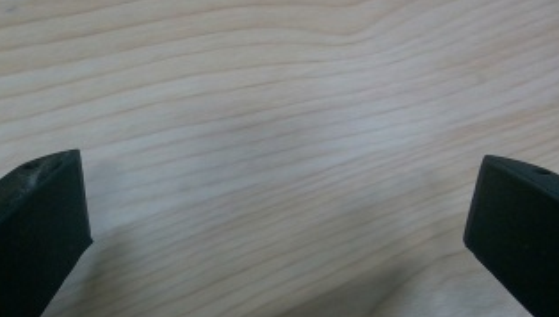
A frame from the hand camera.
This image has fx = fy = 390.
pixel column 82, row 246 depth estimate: 8.9 centimeters
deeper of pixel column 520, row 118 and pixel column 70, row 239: pixel column 520, row 118
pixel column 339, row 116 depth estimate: 13.1 centimeters
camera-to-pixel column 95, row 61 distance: 12.5 centimeters
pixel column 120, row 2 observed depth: 13.8 centimeters
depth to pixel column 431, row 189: 12.4 centimeters
